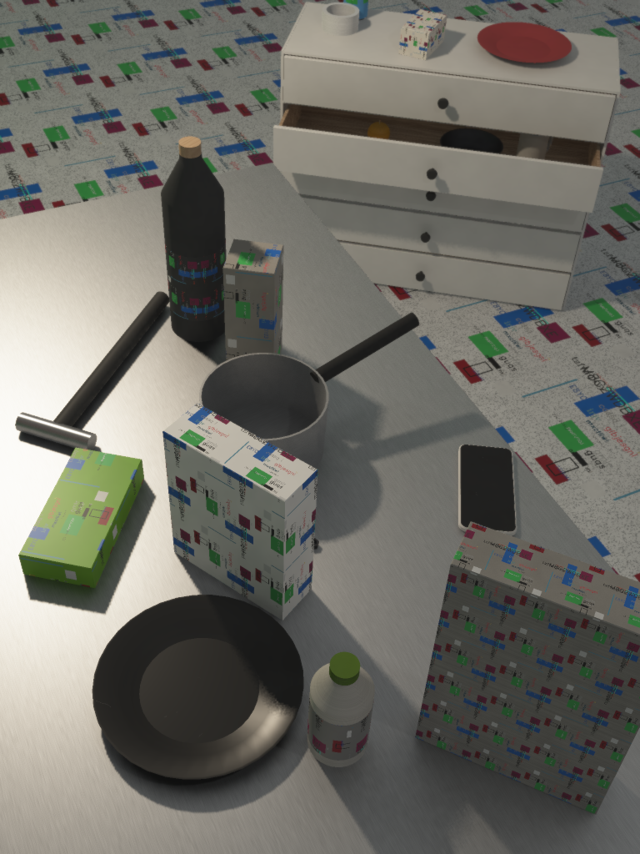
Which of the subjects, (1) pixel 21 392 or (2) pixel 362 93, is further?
(2) pixel 362 93

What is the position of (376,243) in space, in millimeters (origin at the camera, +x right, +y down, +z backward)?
(160, -524, -2918)

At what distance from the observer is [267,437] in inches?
55.70

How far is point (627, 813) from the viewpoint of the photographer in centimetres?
105.2

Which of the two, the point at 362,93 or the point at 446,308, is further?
the point at 446,308

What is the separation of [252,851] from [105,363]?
2.412 feet

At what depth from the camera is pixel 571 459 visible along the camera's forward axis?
2.537 metres

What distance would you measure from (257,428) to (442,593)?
1.182 ft

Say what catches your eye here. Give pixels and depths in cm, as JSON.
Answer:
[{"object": "hammer", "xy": [92, 385], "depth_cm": 144.7}, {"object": "bottle", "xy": [340, 711], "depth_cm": 100.5}]

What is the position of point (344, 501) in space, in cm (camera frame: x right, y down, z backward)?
(3.2, 9.8, -134.1)

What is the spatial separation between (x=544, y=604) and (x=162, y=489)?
619mm

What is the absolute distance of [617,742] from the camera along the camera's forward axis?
95.5 centimetres

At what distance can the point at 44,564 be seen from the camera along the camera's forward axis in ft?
3.979

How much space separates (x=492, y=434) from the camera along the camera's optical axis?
1441mm

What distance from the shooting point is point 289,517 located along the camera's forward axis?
3.556 ft

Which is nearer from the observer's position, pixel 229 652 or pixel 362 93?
pixel 229 652

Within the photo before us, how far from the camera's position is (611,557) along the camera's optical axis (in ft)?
7.614

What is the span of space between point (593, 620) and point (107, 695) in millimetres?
537
